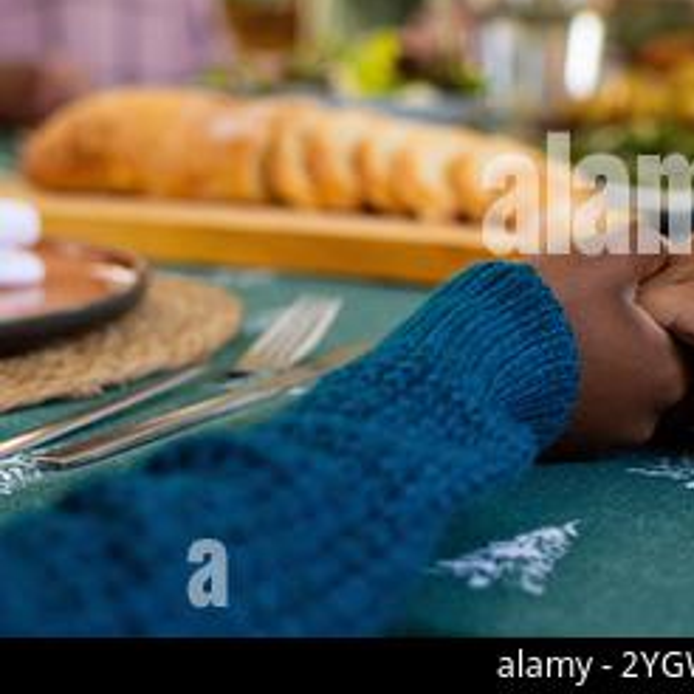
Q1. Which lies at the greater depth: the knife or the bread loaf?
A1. bread loaf

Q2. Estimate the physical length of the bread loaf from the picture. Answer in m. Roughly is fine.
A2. 0.4

